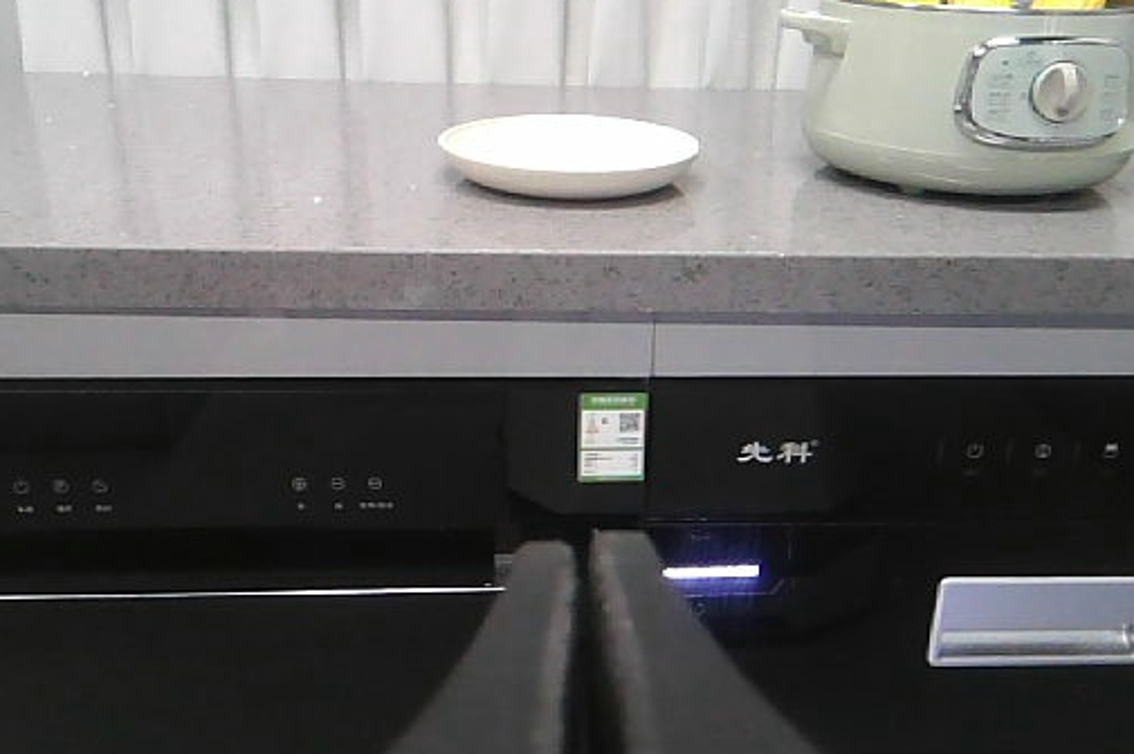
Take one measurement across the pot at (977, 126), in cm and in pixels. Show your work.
Actual span: about 12.3 cm
Edges: (977, 7), (977, 191)
Span in the image = 191 - 7 = 184 px
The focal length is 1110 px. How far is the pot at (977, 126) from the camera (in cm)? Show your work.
Depth = focal length * actual span / span in the image = 1110 * 12.3 / 184 = 74.2 cm
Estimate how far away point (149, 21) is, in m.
1.23
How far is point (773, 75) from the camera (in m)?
1.28
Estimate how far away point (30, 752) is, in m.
0.78
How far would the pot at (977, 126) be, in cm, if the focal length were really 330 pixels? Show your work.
Depth = focal length * actual span / span in the image = 330 * 12.3 / 184 = 22.1 cm
